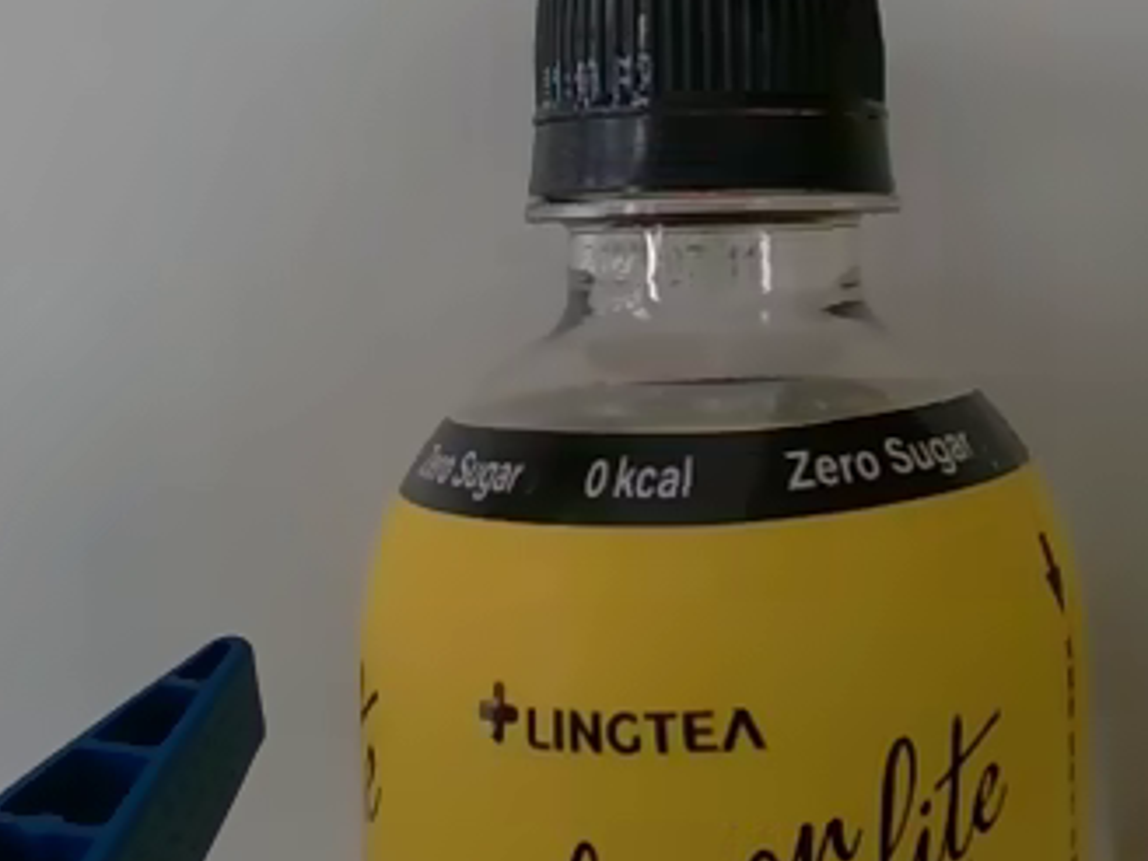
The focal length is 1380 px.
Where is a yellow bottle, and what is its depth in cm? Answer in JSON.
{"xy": [729, 747], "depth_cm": 9.2}
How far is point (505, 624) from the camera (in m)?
0.097
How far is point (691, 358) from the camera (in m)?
0.108
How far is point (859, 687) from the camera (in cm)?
9.4
